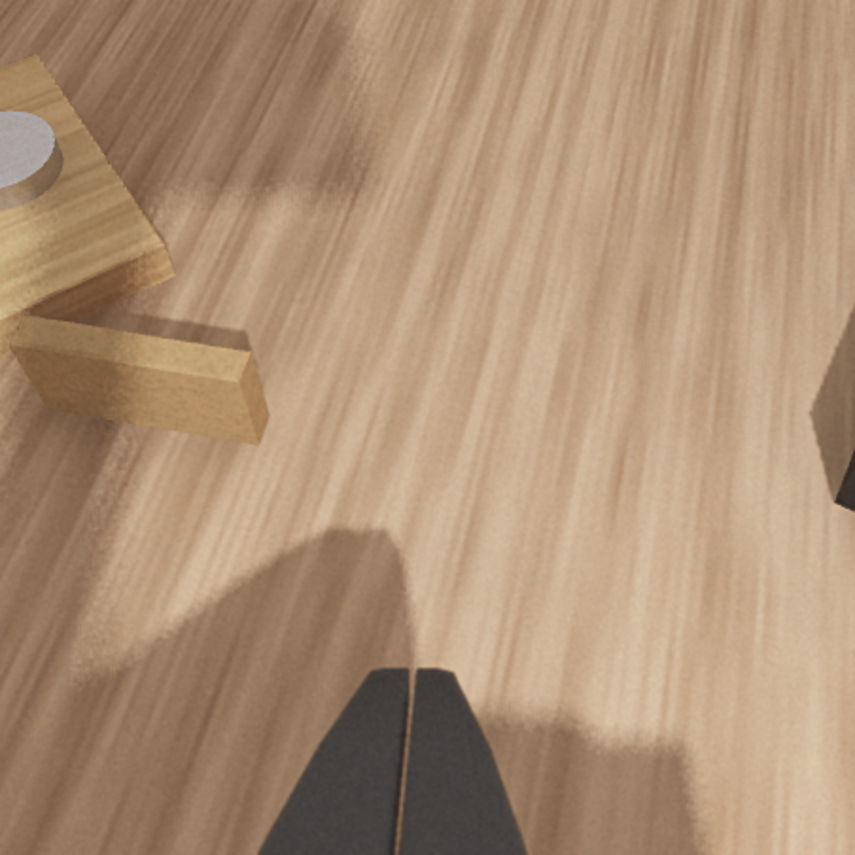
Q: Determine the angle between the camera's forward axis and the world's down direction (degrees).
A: 32
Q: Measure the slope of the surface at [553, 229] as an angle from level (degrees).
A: 0
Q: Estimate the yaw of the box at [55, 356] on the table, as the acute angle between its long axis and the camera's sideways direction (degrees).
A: 12
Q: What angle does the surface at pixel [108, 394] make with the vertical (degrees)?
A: 0
